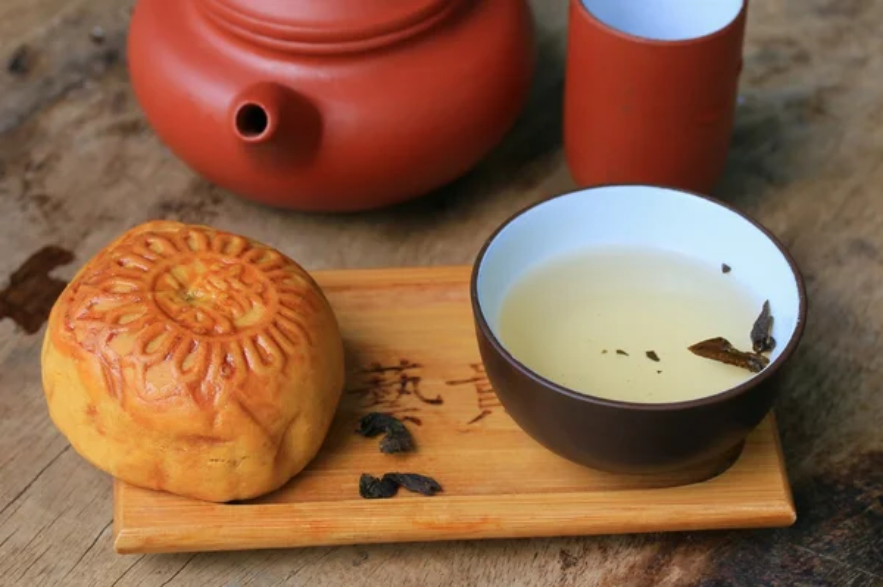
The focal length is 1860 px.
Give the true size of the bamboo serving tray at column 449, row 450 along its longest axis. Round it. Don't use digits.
Five inches.
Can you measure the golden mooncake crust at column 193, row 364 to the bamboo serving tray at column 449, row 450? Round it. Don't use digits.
Two inches.
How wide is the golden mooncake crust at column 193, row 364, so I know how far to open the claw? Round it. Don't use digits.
Two inches.
